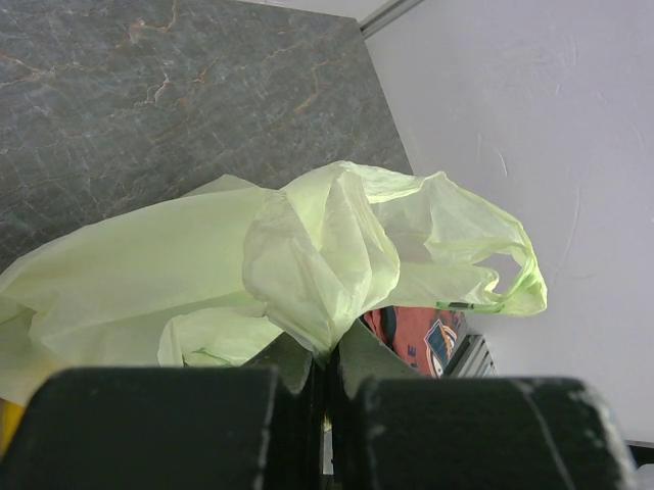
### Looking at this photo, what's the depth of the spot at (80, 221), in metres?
0.357 metres

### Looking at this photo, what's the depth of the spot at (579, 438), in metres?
0.030 metres

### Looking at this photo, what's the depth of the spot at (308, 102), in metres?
0.629 metres

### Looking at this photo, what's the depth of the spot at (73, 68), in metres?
0.377 metres

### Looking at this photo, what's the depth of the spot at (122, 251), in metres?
0.345 metres

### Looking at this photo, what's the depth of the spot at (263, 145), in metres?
0.540 metres

